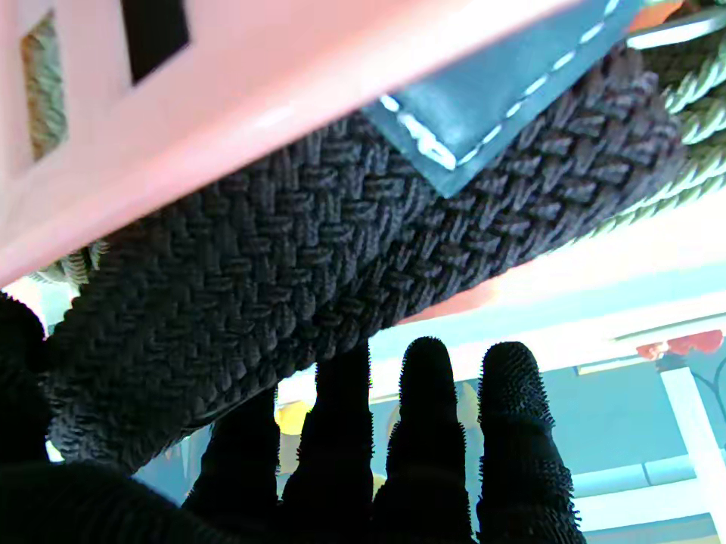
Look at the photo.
Estimate the camera's range to pixel [386, 359]. [centimetres] No need to be exact. Spell it out. -> thirty-nine centimetres
Can you tell how far pixel [384, 367] is from the camera (centimetres)? No need to be exact. Spell it out. -> thirty-nine centimetres
distance camera pixel [649, 373]
[centimetres] No need to be exact. Spell it out. -> thirty-seven centimetres
How far apart are pixel [630, 372] and pixel [386, 359] in real space, point to point (centimetres)? No need to be exact. Spell it out. -> twenty-one centimetres
